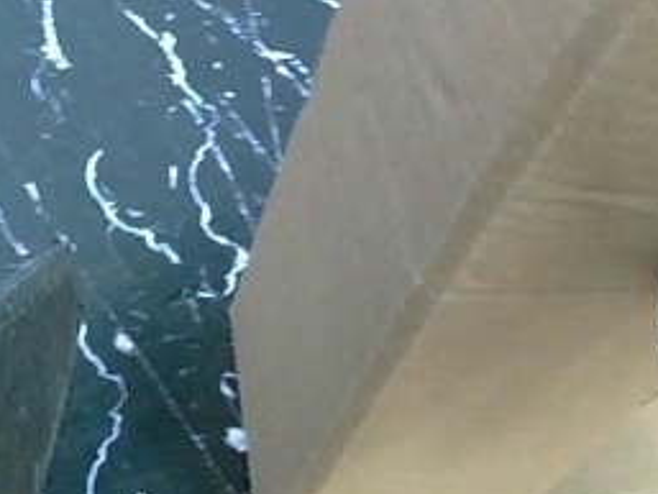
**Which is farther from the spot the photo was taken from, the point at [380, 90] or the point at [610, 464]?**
point at [610, 464]

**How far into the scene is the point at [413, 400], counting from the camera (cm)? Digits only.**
16.9

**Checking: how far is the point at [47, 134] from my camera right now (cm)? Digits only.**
27.2

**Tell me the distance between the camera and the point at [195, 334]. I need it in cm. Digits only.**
25.3

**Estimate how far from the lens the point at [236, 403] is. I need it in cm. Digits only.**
24.6

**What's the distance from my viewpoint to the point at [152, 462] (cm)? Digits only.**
23.3

